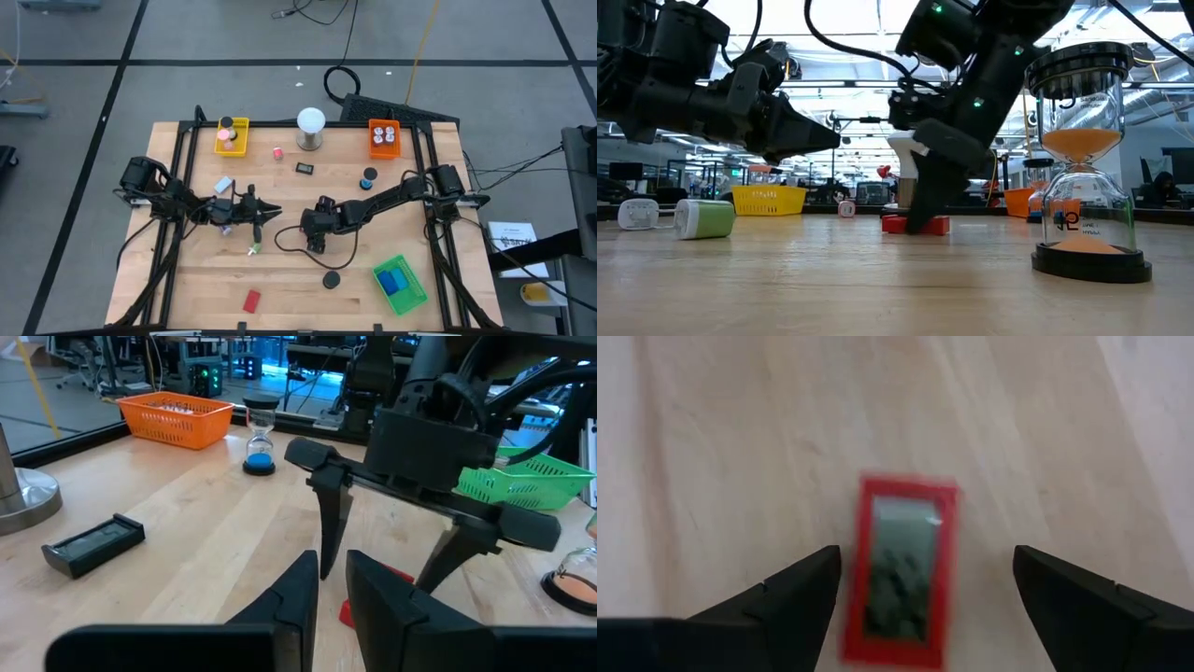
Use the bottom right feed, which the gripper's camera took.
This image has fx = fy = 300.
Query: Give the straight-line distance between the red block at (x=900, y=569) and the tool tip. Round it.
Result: 1 centimeter.
